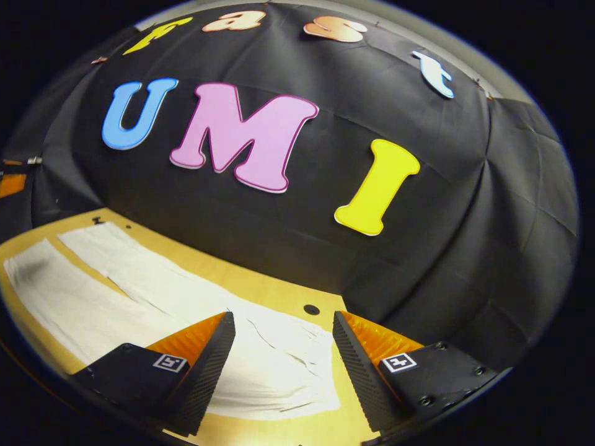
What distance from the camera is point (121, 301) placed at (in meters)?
0.258

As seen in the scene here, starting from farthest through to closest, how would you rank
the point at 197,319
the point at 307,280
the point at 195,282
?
the point at 307,280 → the point at 195,282 → the point at 197,319

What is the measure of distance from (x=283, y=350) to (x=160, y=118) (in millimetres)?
778

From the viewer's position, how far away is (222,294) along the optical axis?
1.553ft

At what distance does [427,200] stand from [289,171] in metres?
0.457

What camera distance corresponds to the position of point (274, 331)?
408mm

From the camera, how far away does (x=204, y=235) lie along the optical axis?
1.894ft

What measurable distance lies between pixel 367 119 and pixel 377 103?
2.99 inches

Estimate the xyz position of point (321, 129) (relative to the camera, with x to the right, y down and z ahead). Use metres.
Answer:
(0.067, -0.274, 0.461)

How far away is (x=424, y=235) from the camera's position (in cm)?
59.8

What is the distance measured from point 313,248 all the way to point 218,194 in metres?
0.334

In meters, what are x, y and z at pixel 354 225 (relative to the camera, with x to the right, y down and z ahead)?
(0.169, 0.009, 0.573)

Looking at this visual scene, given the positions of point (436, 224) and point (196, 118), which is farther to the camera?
point (436, 224)

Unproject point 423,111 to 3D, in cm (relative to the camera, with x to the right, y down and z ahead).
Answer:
(41.1, -40.1, 43.7)

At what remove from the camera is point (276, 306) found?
51.5 centimetres

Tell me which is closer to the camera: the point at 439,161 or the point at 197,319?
the point at 197,319

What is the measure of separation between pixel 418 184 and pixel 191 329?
2.155ft

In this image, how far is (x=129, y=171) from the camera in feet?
1.529

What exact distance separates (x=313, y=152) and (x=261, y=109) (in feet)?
0.611

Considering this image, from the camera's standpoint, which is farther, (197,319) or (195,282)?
(195,282)

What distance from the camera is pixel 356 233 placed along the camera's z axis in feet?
1.923

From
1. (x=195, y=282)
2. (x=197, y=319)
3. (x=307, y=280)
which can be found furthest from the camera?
(x=307, y=280)

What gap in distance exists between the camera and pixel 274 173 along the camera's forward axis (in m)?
0.499
